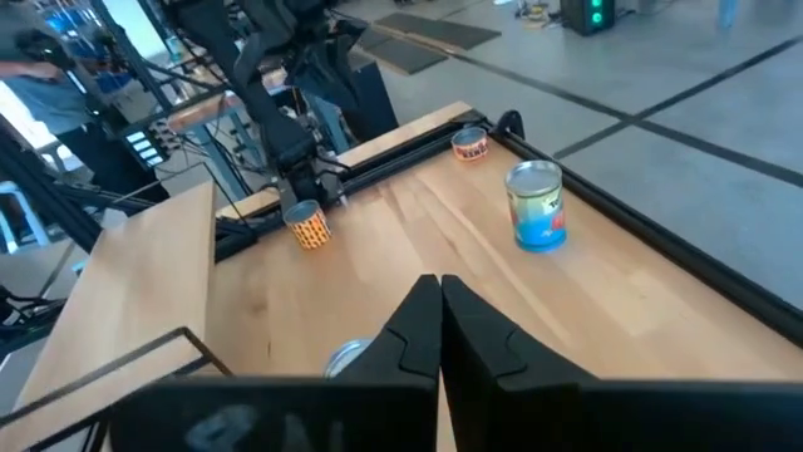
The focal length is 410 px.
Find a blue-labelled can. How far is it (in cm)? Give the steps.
Pixel: (533, 181)
Opposite edges: (532, 160), (539, 252)
Size in pixels = sqrt((539 - 532)^2 + (252 - 160)^2) = 92 px
Real size ≈ 11.6 cm
Depth = focal length * real size / size in pixels = 410 * 11.6 / 92 = 51.7 cm
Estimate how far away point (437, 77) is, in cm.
371.8
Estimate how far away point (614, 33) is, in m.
3.206
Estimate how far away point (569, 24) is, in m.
3.600
